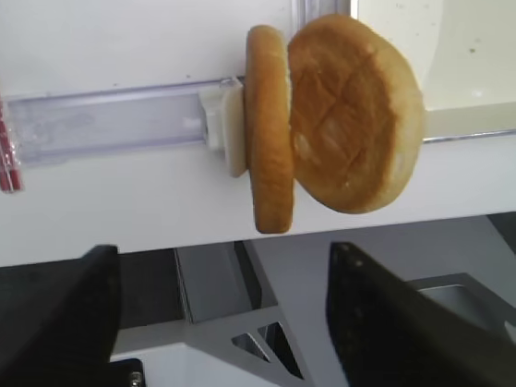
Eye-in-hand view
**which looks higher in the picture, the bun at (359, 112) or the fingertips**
In the picture, the bun at (359, 112) appears higher than the fingertips.

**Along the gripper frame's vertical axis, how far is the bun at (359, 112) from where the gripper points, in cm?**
In the gripper frame, the vertical correction needed to align with the bun at (359, 112) is 2.6 cm up.

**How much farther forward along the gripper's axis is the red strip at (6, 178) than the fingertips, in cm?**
Looks like 13.0 cm.

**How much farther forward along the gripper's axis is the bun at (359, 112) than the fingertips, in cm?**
Looks like 7.7 cm.

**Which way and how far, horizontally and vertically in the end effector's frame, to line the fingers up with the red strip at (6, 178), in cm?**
Move the gripper 11.8 cm to the left and 2.4 cm down.

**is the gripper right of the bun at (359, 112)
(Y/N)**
N

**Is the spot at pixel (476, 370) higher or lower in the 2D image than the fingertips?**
In the 2D image, the spot at pixel (476, 370) appears lower than the fingertips.

